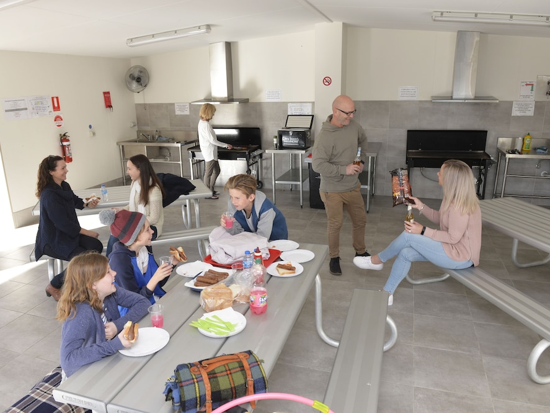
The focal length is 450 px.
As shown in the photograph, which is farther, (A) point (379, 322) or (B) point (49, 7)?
(B) point (49, 7)

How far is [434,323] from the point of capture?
3513 millimetres

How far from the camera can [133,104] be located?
336 inches

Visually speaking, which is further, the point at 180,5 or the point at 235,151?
the point at 235,151

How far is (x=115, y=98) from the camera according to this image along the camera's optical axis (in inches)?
316

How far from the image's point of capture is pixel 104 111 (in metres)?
7.76

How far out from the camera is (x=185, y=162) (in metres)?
8.48

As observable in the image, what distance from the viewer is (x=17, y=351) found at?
3.25 m

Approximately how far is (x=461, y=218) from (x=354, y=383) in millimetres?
1720

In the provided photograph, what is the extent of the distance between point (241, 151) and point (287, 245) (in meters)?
4.41

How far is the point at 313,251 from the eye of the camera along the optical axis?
3073mm

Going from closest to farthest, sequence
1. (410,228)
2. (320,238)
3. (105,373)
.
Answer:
(105,373), (410,228), (320,238)

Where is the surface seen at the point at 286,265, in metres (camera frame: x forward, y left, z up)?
(2.74, -0.07, -0.36)

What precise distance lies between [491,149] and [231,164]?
4314mm

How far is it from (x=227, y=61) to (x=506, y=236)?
4.93 m

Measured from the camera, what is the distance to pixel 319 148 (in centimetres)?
420

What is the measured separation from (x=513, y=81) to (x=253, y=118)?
401 cm

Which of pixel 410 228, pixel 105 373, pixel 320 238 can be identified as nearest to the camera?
pixel 105 373

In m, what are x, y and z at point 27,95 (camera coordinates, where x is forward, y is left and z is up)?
(6.26, 3.46, 1.54)

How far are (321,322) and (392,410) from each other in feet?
2.78

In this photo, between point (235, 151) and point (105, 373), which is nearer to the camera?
point (105, 373)

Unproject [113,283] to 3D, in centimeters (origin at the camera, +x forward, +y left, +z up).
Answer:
(219, 79, -37)

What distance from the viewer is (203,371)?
1.65 m
